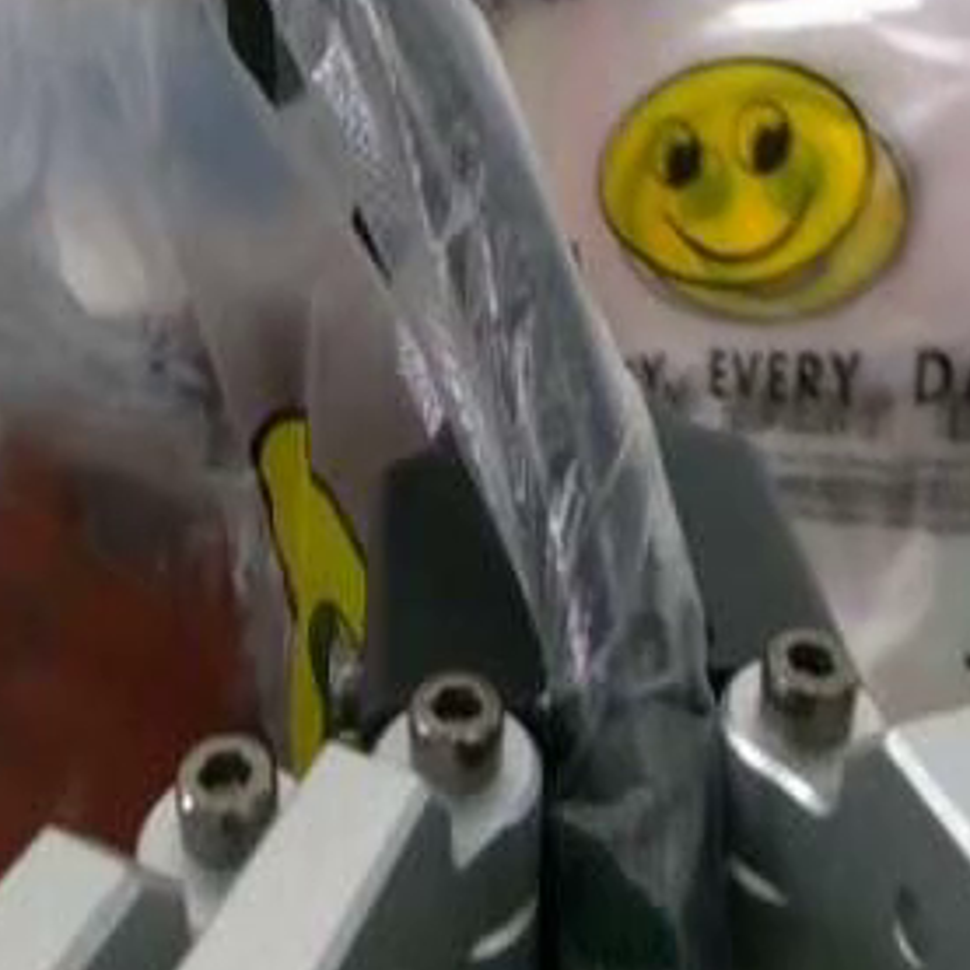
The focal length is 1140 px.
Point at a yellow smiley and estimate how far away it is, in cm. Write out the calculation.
Position in the image: (754, 194)
Opposite edges: (650, 274), (855, 110)
Apparent span = √((855 - 650)² + (274 - 110)²) = 263 px
True span ≈ 9.0 cm
Distance from the camera = focal length × true span / apparent span = 1140 × 9.0 / 263 = 39.0 cm
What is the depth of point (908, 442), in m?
0.37
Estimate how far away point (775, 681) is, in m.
0.09
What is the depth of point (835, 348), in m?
0.38
